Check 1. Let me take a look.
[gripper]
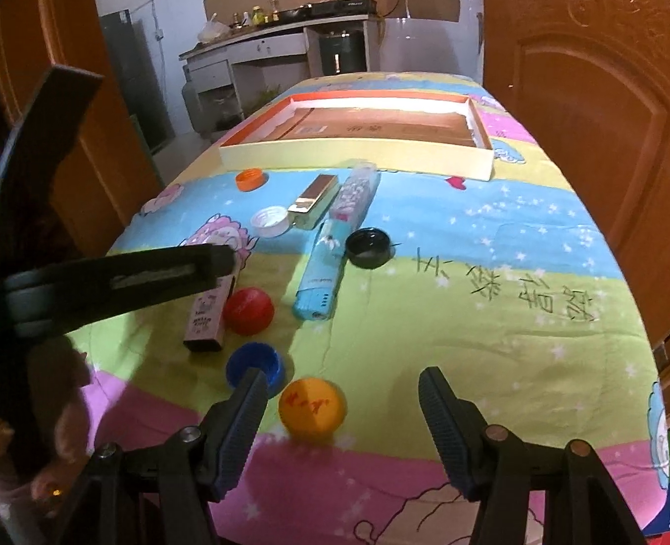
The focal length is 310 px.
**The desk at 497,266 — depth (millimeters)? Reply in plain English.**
About 189 mm from the camera.

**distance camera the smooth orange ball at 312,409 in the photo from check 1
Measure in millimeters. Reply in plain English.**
Maybe 128 mm.

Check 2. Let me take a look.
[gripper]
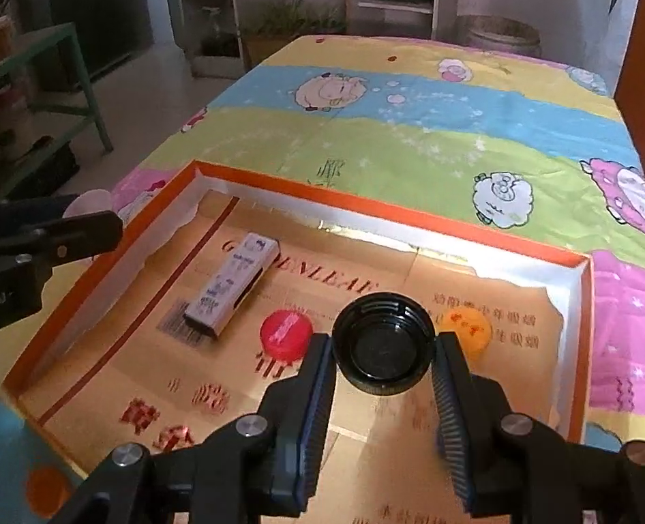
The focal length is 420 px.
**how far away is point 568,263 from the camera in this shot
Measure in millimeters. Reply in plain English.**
About 227 mm.

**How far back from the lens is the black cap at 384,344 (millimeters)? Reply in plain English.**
Around 123 mm.

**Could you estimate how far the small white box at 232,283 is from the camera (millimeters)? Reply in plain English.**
Its depth is about 258 mm.

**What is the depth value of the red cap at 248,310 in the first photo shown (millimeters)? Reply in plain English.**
I'd say 175 mm.

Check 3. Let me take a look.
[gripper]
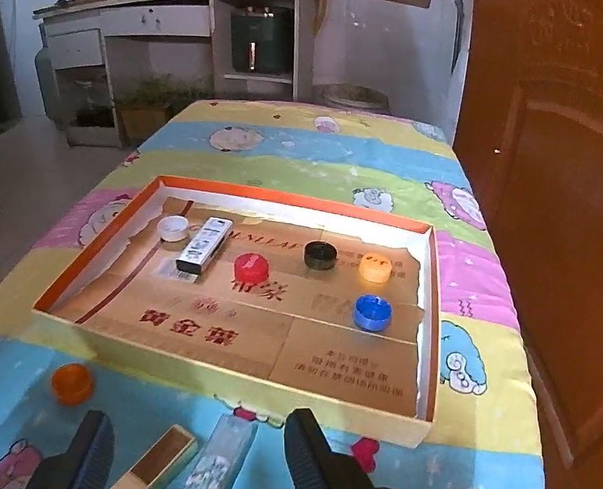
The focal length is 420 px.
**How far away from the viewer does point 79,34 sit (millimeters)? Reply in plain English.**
Depth: 1496 mm.

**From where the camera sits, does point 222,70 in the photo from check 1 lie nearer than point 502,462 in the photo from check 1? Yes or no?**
no

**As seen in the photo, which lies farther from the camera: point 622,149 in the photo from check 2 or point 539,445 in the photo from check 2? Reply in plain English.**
I think point 622,149 in the photo from check 2.

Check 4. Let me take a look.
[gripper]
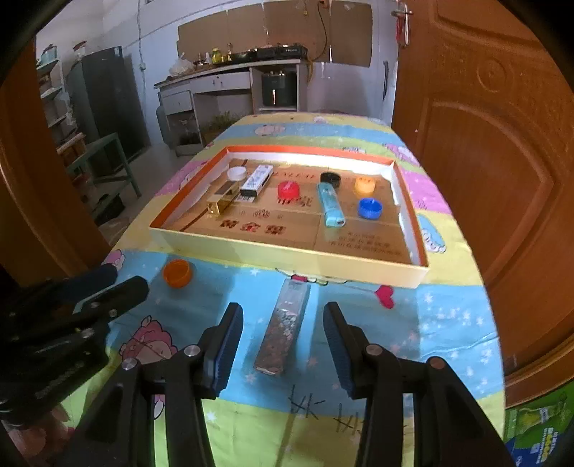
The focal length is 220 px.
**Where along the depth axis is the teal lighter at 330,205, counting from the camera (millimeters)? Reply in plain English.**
Around 252 mm.

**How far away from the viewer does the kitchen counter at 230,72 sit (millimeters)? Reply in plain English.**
Close to 1144 mm.

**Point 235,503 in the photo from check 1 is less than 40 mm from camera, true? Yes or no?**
no

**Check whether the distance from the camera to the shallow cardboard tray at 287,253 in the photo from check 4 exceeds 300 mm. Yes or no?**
no

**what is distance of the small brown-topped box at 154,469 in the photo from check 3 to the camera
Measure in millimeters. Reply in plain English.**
It's 201 mm away.

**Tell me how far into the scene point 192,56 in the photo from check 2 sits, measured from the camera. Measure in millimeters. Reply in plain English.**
1805 mm or so.

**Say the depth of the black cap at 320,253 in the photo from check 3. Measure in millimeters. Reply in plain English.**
It's 383 mm away.

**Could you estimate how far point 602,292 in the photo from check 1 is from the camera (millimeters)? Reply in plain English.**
Around 159 mm.

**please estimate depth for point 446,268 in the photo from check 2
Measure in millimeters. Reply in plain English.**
About 265 mm from the camera.

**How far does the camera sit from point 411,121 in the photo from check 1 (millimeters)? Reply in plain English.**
385 mm.

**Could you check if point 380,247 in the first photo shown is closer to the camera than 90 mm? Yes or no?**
no

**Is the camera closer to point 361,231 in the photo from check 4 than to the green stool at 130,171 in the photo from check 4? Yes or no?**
yes

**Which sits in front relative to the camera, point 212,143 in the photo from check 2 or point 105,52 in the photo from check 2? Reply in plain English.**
Pretty sure it's point 212,143 in the photo from check 2.

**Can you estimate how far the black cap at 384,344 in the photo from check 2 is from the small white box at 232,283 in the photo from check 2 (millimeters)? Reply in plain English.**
My estimate is 155 mm.

